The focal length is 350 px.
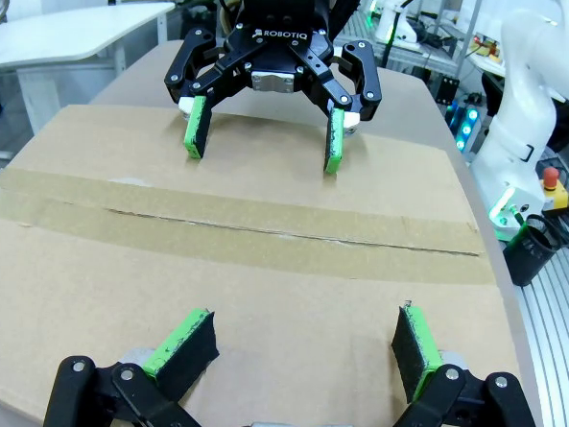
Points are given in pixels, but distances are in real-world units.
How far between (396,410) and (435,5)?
2.768 metres

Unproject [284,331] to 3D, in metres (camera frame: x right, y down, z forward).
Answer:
(0.000, 0.050, 0.143)

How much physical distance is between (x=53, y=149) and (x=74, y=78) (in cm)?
139.5

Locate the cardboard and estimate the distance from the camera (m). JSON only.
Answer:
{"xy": [259, 278], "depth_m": 0.162}

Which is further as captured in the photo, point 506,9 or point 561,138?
point 561,138

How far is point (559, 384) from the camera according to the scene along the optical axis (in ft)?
1.191

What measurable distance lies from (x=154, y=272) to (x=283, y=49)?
0.174 meters

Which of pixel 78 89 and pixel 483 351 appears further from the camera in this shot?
pixel 78 89

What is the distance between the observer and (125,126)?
9.88 inches

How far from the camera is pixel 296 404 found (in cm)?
12.4

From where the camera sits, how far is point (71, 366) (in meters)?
0.085

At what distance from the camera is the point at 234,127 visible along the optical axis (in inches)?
10.22

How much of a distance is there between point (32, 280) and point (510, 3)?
192.1cm

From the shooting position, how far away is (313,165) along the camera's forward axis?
234 mm

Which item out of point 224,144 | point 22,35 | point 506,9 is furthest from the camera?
point 506,9

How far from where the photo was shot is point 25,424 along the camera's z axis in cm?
16.5

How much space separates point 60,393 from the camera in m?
0.073

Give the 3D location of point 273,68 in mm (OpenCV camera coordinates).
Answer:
(-7, -100, 226)
